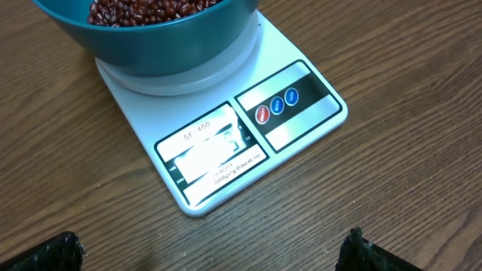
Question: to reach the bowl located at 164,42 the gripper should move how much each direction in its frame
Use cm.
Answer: left by 2.8; up by 6.0; forward by 9.4

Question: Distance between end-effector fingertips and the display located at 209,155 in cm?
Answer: 11.1

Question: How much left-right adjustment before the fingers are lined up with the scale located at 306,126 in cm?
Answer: right by 7.1

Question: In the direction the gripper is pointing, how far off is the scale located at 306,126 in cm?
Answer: 12.7

